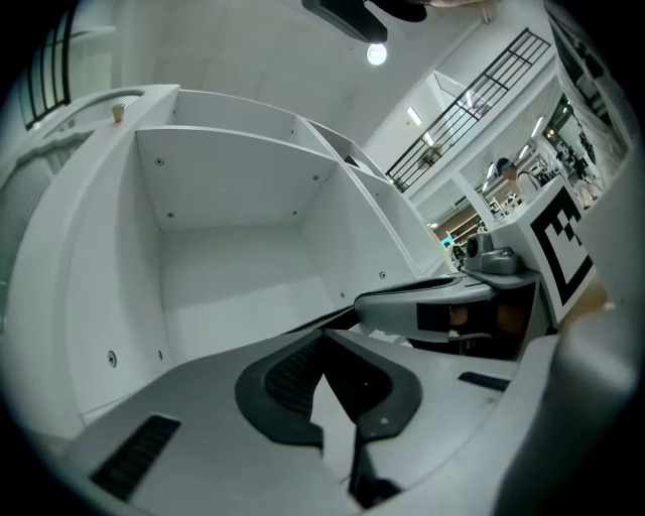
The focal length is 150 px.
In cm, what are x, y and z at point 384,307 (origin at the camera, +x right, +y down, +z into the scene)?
(4.7, 3.8, 10.7)

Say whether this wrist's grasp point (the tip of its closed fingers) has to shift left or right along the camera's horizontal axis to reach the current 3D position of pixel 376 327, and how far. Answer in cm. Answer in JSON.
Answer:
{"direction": "right", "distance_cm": 3.6}

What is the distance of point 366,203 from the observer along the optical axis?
0.973 feet

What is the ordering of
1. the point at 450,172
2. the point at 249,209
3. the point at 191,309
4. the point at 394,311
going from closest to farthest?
the point at 394,311, the point at 191,309, the point at 249,209, the point at 450,172

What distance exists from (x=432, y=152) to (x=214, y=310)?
5.354 meters

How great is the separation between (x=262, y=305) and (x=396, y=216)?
0.526 m

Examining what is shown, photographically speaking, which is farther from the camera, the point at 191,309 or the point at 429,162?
the point at 429,162

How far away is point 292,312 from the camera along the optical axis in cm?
34.6

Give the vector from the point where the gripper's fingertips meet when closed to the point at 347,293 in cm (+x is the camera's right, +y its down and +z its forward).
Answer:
(5.5, 3.9, 26.4)

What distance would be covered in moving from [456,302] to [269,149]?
0.330 metres

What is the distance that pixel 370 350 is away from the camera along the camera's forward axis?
7.6 cm

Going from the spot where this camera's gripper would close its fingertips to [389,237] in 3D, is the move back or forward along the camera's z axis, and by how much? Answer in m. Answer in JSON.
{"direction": "forward", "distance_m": 0.160}

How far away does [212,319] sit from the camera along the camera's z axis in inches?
9.83

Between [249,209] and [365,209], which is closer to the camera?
[365,209]

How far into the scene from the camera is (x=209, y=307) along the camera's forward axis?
0.257 m

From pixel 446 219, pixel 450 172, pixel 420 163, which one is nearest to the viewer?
pixel 450 172

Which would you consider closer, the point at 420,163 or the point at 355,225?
the point at 355,225

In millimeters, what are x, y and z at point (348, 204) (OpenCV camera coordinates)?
(59, -121, 332)

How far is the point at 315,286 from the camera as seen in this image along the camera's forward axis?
41.7 centimetres

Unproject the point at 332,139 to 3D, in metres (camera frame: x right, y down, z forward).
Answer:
(0.041, -0.501, 0.552)

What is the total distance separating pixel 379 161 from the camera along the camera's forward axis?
4264mm

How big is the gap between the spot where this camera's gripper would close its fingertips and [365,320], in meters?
0.030

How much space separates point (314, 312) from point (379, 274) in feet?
0.621

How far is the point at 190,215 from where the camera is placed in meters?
0.269

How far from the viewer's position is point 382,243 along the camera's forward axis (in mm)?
284

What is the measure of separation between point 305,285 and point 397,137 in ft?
18.119

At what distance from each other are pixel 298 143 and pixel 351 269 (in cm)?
44.4
